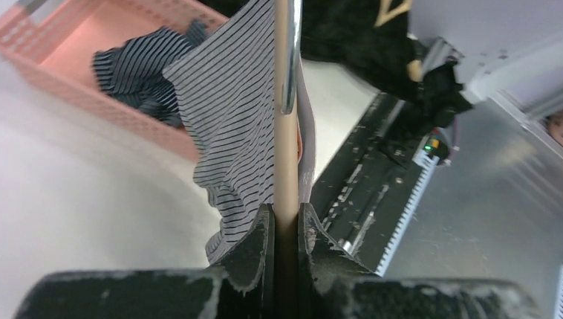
Pick the farther one: the point at (x=103, y=18) or the point at (x=482, y=110).
[A] the point at (x=103, y=18) [B] the point at (x=482, y=110)
=> [B] the point at (x=482, y=110)
Could you estimate how far the point at (x=153, y=290) is from the camera?
[A] 1 cm [B] 2 cm [C] 3 cm [D] 5 cm
=> [C] 3 cm
I'd like the distance from the camera to the point at (x=99, y=208).
[A] 29 cm [B] 42 cm
=> [B] 42 cm
how far apart the point at (x=410, y=224) and the point at (x=99, y=208)
[A] 71 cm [B] 48 cm
=> [B] 48 cm
